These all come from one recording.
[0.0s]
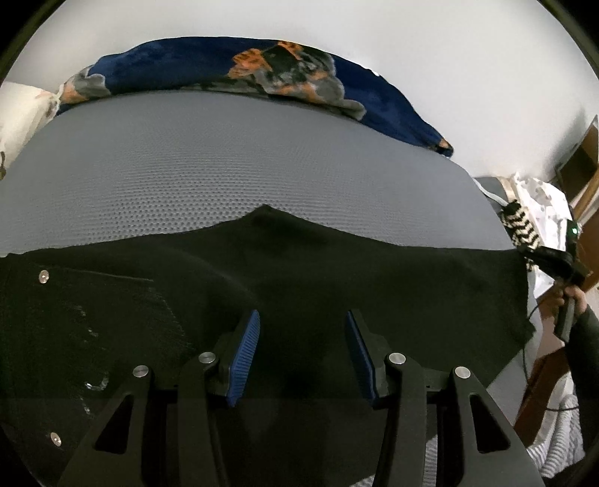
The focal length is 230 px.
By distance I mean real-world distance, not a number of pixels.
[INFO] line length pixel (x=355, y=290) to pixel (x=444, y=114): 68 cm.
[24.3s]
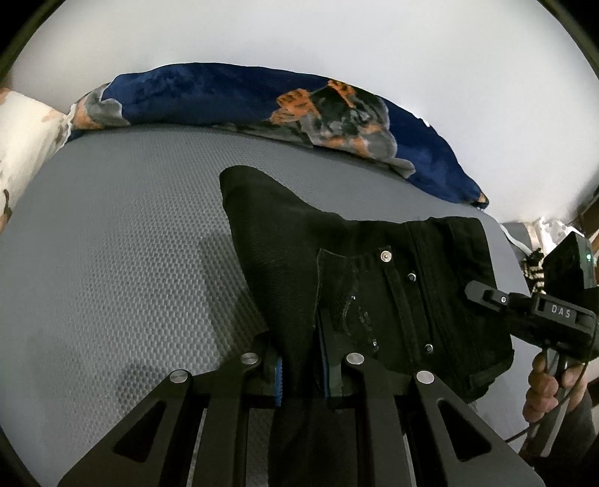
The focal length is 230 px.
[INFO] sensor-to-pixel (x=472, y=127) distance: 38 cm.
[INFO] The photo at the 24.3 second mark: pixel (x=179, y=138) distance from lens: 29 cm.
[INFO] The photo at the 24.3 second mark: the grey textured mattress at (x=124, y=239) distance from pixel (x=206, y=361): 14 cm.
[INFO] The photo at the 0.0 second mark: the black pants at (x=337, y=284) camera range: 18 cm.
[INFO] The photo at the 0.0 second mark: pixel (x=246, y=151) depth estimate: 26 cm.
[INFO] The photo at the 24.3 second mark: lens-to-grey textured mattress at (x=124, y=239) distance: 18 cm.
